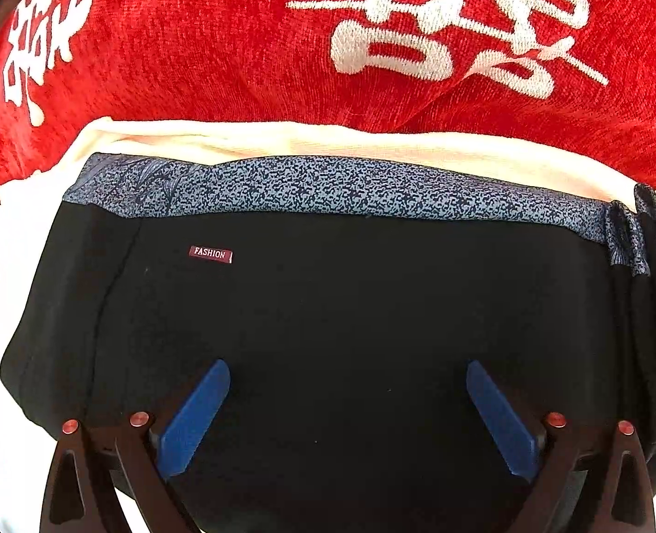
The photo places the spot at x=330, y=51 at a depth of 13.3 centimetres.
The photo places the small maroon woven label near x=210, y=255 at a depth of 14.2 centimetres.
The photo places the red plush blanket near x=195, y=53 at a depth of 13.8 centimetres.
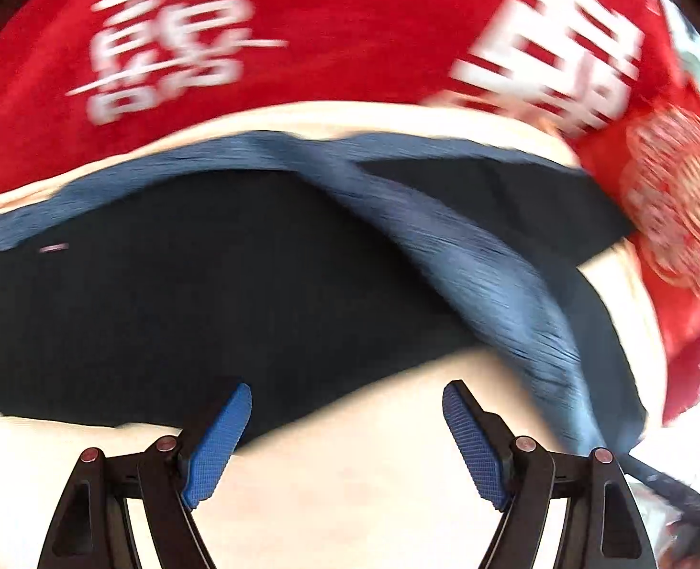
The photo places the spot at x=291, y=119 at a depth of 24.4 centimetres.
The photo places the spot at x=534, y=283 at a depth of 17.3 centimetres.
The photo places the spot at x=450, y=358 at a depth of 20.3 centimetres.
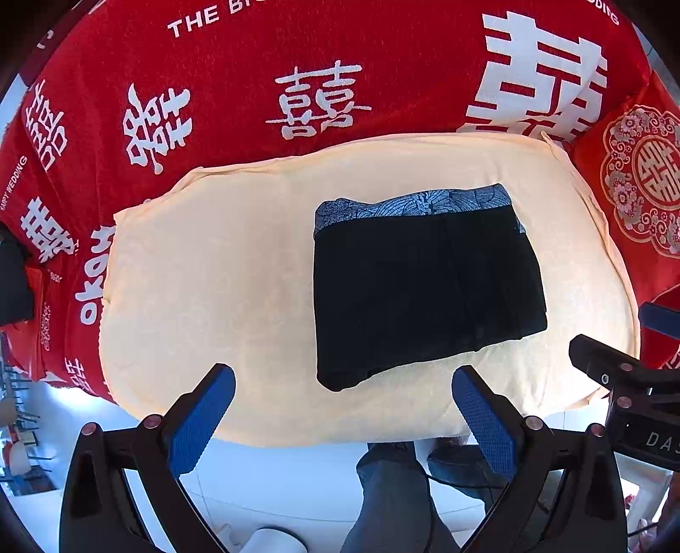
The photo places the cream towel near x=221, y=277 at a depth of 39.2 centimetres.
The photo places the spot at x=186, y=157 at a depth of 42.3 centimetres.
The photo places the spot at x=384, y=155 at a depth of 40.3 centimetres.
